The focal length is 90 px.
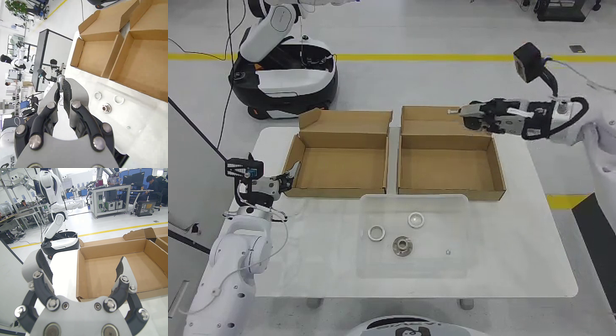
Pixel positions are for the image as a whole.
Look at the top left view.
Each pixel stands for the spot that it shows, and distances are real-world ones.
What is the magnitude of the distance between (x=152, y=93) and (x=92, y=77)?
319 millimetres

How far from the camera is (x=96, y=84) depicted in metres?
0.552

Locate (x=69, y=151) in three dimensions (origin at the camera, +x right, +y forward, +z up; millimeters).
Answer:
(-9, 52, -44)

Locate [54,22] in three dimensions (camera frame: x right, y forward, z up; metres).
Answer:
(-1.147, 3.063, 2.356)

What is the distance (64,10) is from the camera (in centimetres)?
247.9

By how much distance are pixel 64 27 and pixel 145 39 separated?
2.682 meters

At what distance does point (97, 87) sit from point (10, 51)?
502.8 centimetres

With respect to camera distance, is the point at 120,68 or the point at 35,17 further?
the point at 35,17

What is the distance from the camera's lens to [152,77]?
1.168ft

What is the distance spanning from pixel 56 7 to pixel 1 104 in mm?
5298

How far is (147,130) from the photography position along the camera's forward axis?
0.351 meters

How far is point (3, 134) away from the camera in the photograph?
380 mm

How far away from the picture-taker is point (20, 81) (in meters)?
3.218

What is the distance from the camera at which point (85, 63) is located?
64.1cm

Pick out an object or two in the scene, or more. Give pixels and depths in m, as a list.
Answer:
- metal bolt (60, 81): 0.124 m

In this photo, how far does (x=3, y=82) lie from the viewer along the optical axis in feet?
12.490

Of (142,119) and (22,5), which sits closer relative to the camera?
(142,119)

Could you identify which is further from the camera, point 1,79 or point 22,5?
point 1,79
